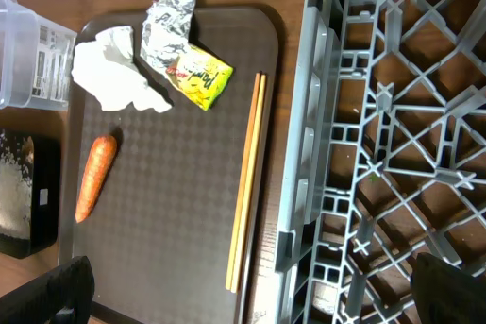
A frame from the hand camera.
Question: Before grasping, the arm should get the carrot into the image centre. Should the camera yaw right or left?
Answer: Left

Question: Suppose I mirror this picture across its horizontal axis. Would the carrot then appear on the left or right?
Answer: Left

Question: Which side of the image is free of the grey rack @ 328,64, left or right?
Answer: Left

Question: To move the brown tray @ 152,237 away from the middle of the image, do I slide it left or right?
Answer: Left

